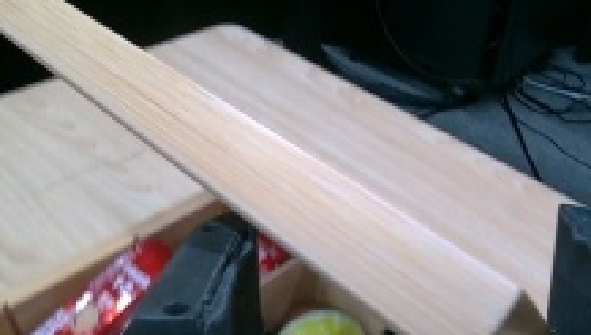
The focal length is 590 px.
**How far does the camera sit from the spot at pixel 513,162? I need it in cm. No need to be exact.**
160 centimeters

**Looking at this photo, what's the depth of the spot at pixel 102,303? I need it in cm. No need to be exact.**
29 centimeters

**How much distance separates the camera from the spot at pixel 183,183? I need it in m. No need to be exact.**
0.48 meters

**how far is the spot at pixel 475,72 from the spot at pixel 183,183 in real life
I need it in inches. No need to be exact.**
55 inches

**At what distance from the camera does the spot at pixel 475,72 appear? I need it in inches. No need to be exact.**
67 inches

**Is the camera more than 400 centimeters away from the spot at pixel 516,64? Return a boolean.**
false

